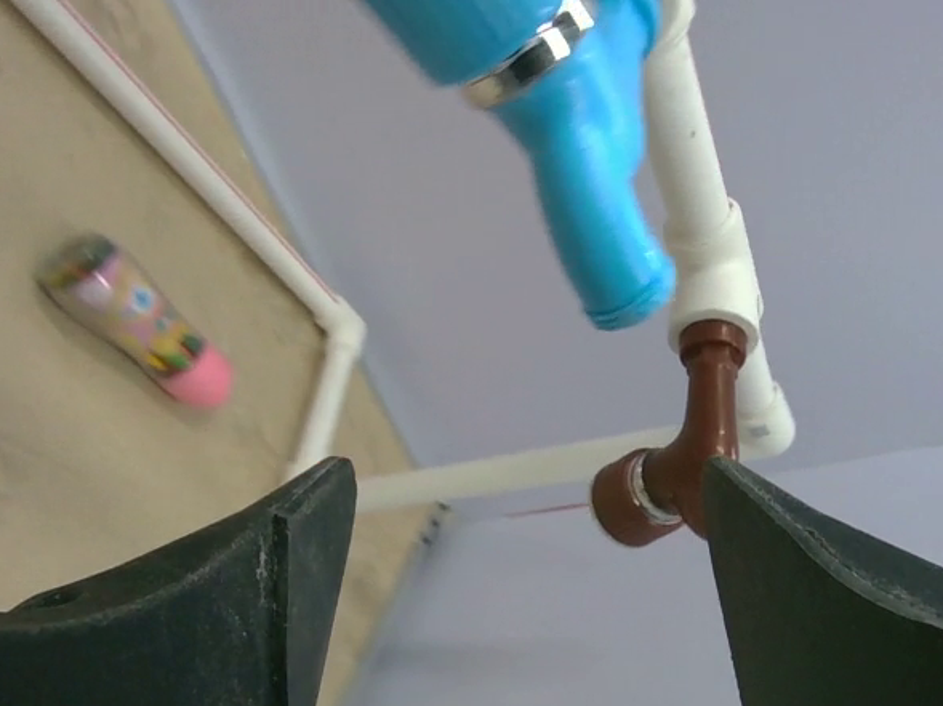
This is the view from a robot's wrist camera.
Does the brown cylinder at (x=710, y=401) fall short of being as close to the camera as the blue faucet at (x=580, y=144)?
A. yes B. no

A. yes

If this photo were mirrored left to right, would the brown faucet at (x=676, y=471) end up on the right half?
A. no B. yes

A. no

